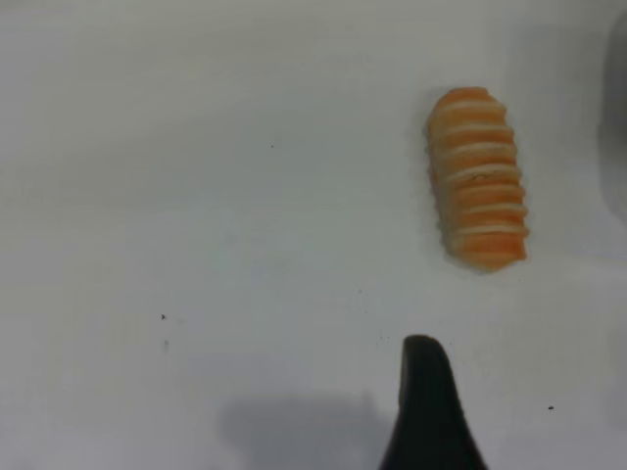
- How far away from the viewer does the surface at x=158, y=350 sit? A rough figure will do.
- 44 cm
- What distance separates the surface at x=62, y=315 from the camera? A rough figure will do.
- 44 cm
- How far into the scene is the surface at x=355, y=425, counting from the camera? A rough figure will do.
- 42 cm
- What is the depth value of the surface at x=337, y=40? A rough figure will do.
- 50 cm
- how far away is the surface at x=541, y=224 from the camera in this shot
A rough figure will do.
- 46 cm
